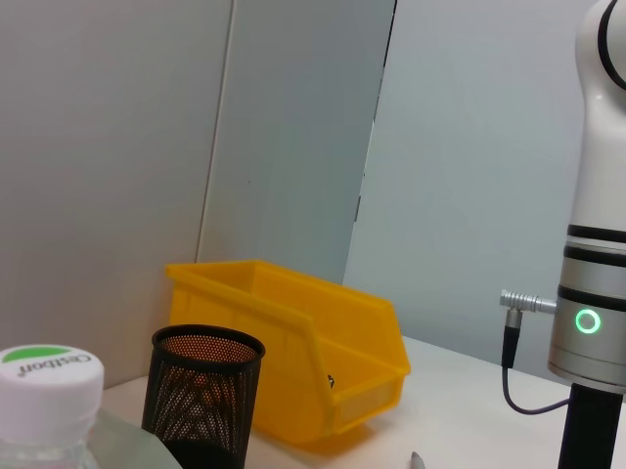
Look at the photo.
> how much further is pixel (359, 230) than pixel (297, 451) from the cam
Give it in inches. Round it.
19 inches
> How far are pixel (179, 149) and pixel (340, 372) from each other? Give it in inches. Round it.
11 inches
> Pixel (61, 20) and pixel (304, 446): which one is nearer to the camera?
Pixel (61, 20)
> Does pixel (179, 149) lie beyond 40 inches of the camera?
No
